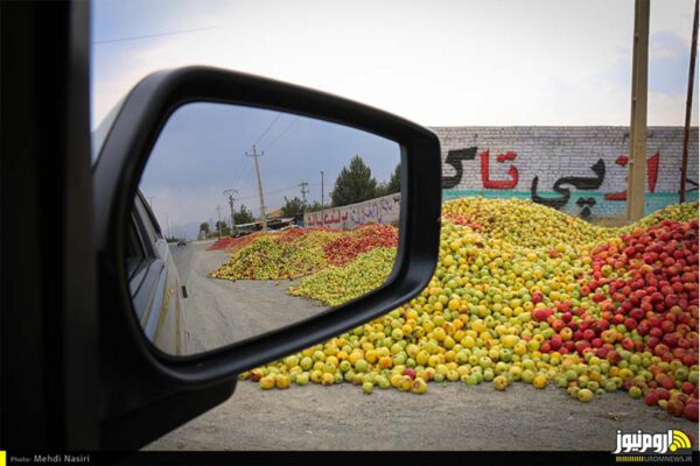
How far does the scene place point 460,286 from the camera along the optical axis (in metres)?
6.06

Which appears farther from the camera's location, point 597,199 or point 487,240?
point 597,199

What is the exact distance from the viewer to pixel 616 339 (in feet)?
16.5

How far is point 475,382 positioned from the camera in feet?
15.1

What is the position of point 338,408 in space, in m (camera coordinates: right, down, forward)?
(-0.08, 1.20, 4.19)

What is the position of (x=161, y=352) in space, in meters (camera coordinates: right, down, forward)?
(-0.26, 0.16, 0.84)

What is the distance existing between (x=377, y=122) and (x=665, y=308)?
4594mm

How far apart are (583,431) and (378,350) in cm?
176

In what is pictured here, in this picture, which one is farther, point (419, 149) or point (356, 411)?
point (356, 411)

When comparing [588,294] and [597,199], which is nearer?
[588,294]

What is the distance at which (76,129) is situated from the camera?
0.56m

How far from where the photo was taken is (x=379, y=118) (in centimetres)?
134

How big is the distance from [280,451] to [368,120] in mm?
2698

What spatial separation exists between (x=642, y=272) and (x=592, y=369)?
4.84 ft

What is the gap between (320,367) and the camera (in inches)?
189

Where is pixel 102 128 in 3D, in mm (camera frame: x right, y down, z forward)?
(-321, -135, 792)

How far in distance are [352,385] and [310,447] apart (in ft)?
3.83

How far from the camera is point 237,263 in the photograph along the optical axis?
1096 mm

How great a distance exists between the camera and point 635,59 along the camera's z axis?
9680 millimetres

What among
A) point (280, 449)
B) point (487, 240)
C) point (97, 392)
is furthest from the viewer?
point (487, 240)

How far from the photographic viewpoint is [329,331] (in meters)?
1.05

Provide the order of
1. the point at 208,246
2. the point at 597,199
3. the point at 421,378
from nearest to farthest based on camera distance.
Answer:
the point at 208,246 < the point at 421,378 < the point at 597,199

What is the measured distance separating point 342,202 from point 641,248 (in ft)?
18.2
